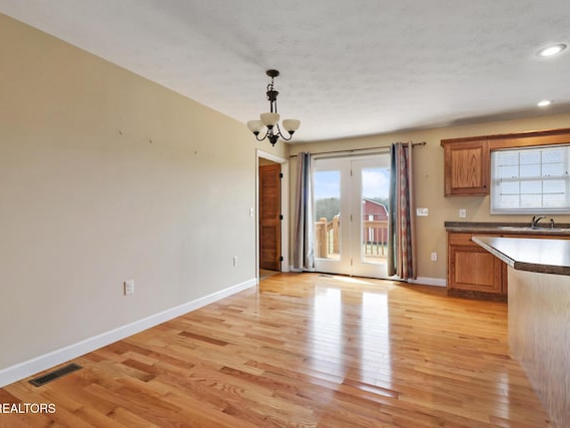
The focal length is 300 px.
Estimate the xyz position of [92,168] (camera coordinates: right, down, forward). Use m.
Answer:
(-1.56, -0.37, 2.47)

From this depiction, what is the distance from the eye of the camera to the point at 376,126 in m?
4.53

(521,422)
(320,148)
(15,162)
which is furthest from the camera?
(320,148)

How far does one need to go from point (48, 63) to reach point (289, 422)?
9.33 feet

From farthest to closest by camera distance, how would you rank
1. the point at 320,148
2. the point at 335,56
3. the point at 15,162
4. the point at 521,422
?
the point at 320,148
the point at 335,56
the point at 15,162
the point at 521,422

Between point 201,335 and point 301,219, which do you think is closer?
point 201,335

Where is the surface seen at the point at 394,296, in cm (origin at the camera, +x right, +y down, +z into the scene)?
(144, 108, 400)

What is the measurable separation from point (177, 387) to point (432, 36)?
297cm

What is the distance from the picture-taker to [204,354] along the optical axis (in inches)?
94.8

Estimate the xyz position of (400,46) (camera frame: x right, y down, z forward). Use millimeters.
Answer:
(881, -1277, 2321)

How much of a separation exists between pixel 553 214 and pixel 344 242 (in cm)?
286

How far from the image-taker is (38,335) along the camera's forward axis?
2.16m

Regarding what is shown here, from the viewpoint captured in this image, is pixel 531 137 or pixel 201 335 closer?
pixel 201 335

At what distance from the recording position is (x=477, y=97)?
338 centimetres

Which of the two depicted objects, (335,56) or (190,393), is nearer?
(190,393)

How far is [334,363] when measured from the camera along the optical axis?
2255 mm

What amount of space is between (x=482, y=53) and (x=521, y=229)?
252 cm

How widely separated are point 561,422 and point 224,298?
3.26 m

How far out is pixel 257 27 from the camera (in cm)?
208

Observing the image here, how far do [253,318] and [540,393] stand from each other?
2320 mm

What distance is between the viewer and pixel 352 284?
467cm

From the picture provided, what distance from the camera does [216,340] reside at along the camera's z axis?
2.67 metres

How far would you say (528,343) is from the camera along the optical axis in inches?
78.4
